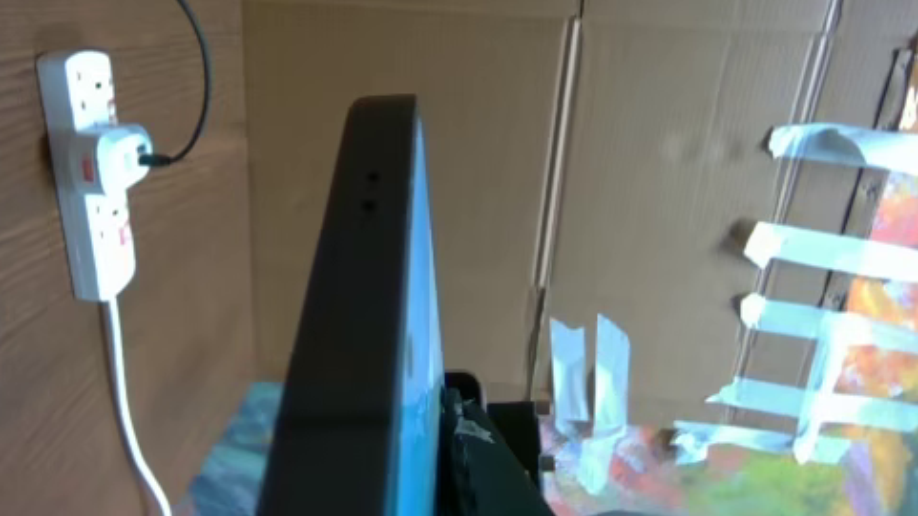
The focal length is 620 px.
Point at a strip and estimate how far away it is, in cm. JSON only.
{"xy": [827, 142], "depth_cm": 81.8}
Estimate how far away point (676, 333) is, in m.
0.929
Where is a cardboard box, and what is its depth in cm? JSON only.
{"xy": [625, 12], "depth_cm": 79.8}
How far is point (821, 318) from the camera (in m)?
0.898
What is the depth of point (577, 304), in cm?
93.1
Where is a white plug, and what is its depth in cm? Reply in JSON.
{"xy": [98, 148], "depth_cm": 45.9}
